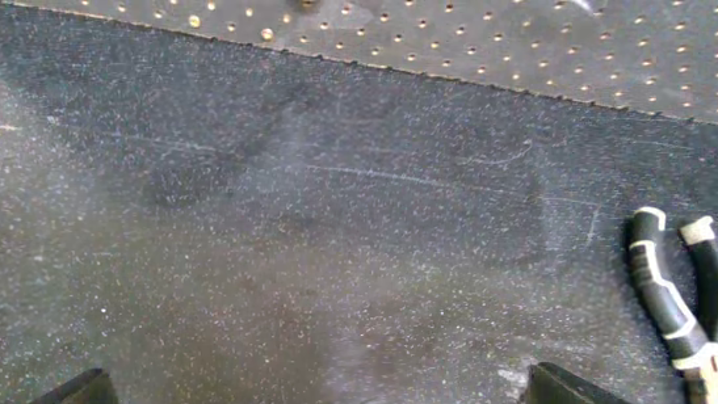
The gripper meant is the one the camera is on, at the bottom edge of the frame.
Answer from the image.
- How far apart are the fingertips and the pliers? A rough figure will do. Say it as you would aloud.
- Twenty-six centimetres.
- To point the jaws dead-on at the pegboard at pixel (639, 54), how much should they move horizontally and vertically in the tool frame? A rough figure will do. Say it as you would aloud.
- Twenty centimetres to the right and six centimetres up.
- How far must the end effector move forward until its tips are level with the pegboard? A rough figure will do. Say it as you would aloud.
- Twenty-five centimetres.
